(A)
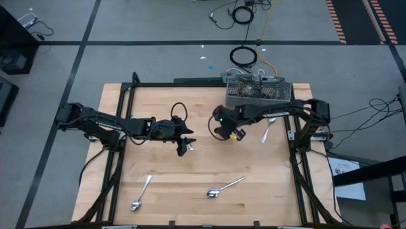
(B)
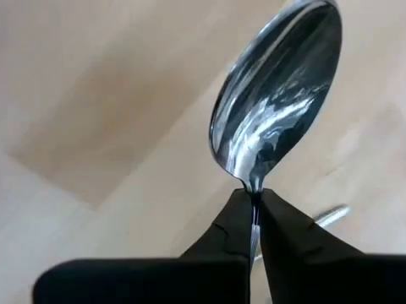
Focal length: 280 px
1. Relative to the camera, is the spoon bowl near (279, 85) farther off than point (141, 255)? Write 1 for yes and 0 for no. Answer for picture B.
0
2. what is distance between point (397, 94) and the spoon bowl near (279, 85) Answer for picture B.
15.6 centimetres
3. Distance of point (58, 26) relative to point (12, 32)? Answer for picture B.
1.7 centimetres
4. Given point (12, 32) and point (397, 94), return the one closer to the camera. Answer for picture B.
point (12, 32)
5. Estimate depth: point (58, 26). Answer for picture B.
12.4 centimetres
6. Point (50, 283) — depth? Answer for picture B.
3.6 centimetres
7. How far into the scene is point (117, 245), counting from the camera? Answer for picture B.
15.6 centimetres
